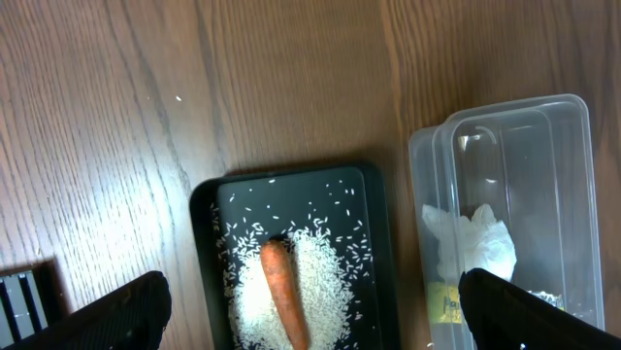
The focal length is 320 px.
How far is it, along the gripper's heading, from the fingertips to the carrot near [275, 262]?
(A) 17.6 centimetres
(B) 60.3 centimetres
(C) 32.6 centimetres
A
Left or right of the claw is the black tray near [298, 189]?
(A) left
(B) right
A
left or right to line up w/ the carrot?
(A) right
(B) left
B
